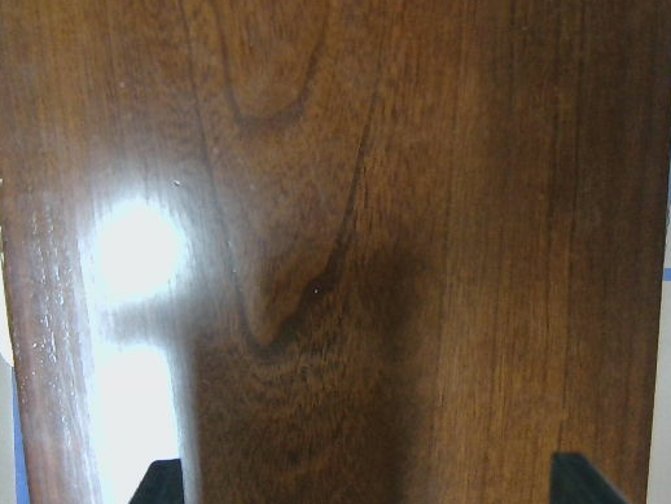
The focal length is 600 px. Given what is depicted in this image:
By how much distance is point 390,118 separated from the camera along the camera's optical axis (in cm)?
22.7

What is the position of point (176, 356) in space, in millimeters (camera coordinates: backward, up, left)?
(-239, -42, 64)

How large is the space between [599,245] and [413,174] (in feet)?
0.258

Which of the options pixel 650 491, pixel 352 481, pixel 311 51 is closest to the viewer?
pixel 311 51

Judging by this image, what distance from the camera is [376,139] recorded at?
0.228 m

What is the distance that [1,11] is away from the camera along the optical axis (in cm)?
21.5

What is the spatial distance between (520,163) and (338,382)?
0.112 metres

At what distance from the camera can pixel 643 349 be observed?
0.807ft

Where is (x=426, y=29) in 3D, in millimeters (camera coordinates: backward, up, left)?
(-222, 82, -34)

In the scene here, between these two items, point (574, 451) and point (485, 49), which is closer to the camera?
point (485, 49)

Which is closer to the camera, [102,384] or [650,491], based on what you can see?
[102,384]

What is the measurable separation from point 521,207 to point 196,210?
0.126 meters

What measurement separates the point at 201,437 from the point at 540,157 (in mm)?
175

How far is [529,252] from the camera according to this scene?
0.238m

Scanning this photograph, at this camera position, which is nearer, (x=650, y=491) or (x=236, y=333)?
(x=236, y=333)

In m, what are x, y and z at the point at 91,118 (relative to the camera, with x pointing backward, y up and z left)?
(-0.223, 0.050, 0.092)

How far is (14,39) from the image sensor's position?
0.217 metres

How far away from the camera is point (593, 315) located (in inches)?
9.56

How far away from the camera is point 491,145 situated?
0.230 metres

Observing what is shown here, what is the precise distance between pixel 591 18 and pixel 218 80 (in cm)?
14.0

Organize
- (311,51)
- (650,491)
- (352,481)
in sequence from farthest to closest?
(650,491) > (352,481) > (311,51)

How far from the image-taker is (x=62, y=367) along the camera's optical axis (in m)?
0.238

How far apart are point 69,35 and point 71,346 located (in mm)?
119
